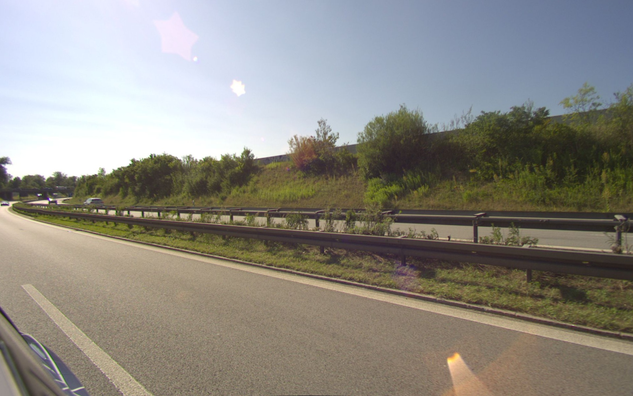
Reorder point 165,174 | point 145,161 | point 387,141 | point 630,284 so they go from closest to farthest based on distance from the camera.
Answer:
point 630,284 → point 387,141 → point 165,174 → point 145,161

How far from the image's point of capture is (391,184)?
2651cm

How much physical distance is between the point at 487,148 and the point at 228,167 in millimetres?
33309

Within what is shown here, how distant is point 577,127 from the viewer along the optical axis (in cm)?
2164

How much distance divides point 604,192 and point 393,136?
1452cm

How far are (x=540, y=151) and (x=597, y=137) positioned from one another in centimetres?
369

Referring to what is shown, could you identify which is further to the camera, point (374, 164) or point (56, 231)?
point (374, 164)

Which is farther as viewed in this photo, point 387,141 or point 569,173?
point 387,141

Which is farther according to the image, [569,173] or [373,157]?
[373,157]

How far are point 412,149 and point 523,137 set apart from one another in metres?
8.22

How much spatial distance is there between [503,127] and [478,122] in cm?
186

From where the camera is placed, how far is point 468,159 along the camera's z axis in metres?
25.0

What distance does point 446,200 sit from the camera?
22077mm

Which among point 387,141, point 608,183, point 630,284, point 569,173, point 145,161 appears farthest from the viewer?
point 145,161

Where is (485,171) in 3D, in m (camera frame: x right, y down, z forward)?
(12.09, -1.75, 22.81)

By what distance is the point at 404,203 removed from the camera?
79.1 feet

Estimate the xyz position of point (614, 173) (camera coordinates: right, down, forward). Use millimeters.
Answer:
(16289, -1203, 17694)

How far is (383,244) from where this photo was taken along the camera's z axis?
6036mm

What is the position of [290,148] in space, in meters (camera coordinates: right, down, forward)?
(-2.43, -5.55, 38.92)

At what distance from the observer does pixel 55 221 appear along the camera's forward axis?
2458cm

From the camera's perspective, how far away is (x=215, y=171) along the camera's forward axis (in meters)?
46.6

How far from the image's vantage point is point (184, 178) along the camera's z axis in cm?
5488

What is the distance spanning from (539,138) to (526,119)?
1386 millimetres
